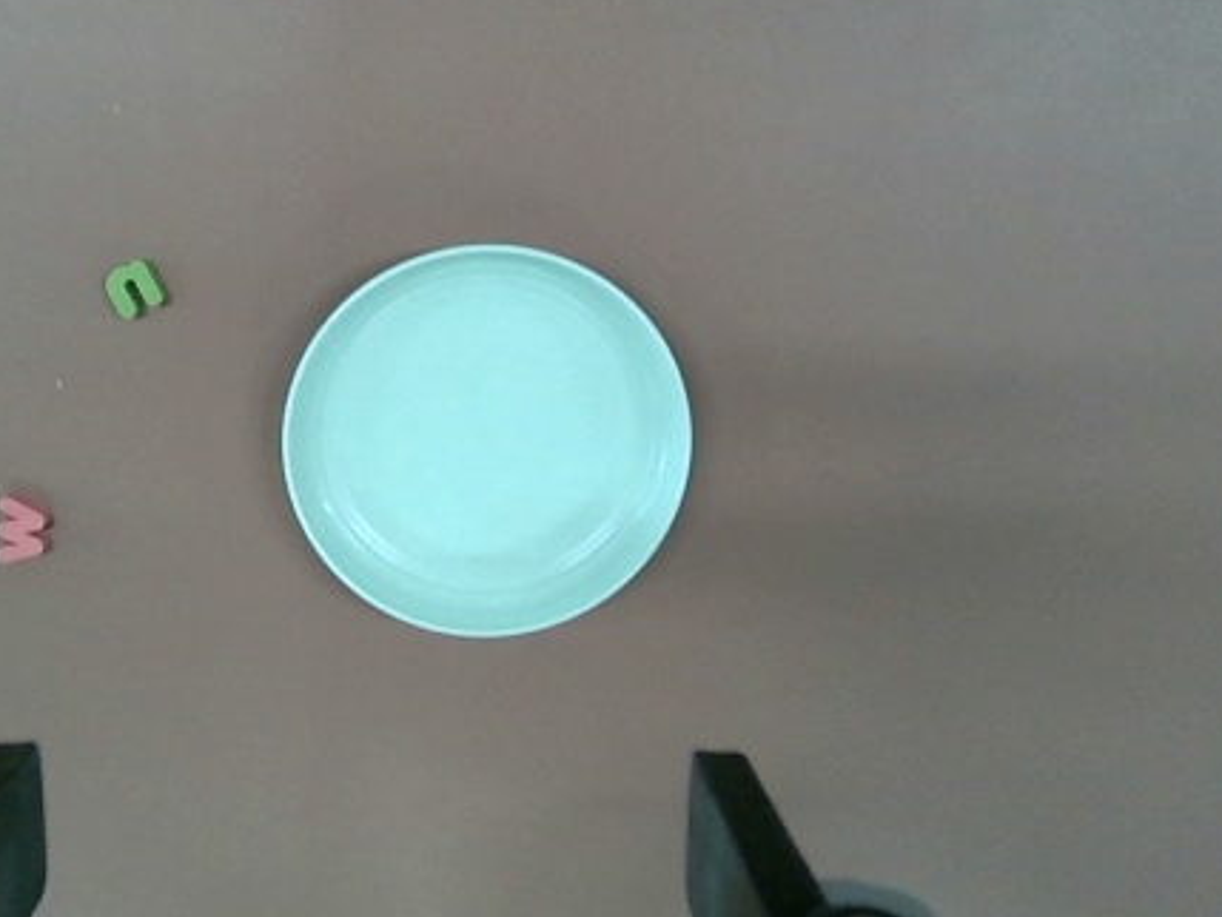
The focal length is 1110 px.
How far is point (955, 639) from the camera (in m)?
0.58
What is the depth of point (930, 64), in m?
0.52
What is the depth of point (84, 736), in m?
0.60
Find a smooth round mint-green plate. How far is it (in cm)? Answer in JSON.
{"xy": [488, 434], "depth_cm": 55.4}
